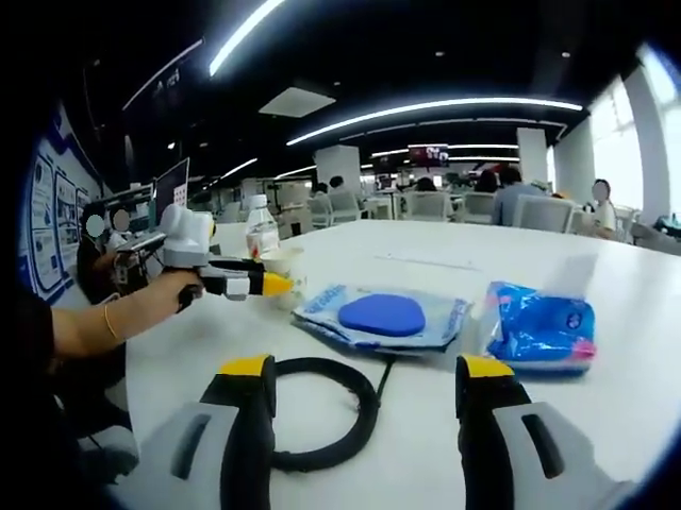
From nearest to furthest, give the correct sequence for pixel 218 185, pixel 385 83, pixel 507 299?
pixel 507 299 < pixel 385 83 < pixel 218 185

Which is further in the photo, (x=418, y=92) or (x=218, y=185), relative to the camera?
(x=218, y=185)

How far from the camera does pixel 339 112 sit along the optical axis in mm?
3965

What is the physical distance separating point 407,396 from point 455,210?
2922 mm

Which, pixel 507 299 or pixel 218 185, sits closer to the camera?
pixel 507 299

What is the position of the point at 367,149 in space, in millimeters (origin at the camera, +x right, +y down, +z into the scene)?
(185, -3040, 5660)

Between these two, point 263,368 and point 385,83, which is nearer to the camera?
point 263,368

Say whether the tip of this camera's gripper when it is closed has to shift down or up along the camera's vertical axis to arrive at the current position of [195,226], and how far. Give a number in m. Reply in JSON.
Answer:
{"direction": "up", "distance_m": 0.096}

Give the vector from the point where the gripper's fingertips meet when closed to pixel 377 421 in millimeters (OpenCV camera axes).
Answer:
(1, 70, 15)

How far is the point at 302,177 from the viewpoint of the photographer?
5.702 m

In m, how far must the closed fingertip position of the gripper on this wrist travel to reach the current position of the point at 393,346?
0.091

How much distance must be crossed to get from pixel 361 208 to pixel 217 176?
14.296ft

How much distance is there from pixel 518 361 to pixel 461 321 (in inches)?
3.14

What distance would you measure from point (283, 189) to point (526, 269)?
5.702 meters

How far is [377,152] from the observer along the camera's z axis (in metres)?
5.618

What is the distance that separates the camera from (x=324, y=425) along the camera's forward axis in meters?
0.141

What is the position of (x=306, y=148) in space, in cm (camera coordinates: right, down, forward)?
(-146.0, -303.5, 545.8)

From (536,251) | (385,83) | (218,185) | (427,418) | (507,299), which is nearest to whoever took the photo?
(427,418)

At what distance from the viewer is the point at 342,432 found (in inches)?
5.26

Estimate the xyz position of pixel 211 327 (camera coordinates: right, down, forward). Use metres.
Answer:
(-0.231, 0.105, 0.281)

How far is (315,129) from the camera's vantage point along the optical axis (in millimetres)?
4412

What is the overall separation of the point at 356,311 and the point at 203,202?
6400mm

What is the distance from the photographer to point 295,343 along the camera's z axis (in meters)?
0.250

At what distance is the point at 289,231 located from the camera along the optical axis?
497.5cm

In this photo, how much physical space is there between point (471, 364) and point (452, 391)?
10.1 cm

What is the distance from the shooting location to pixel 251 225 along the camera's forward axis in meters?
0.359

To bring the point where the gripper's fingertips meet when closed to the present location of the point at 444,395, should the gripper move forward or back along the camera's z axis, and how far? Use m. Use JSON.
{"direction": "forward", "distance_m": 0.031}
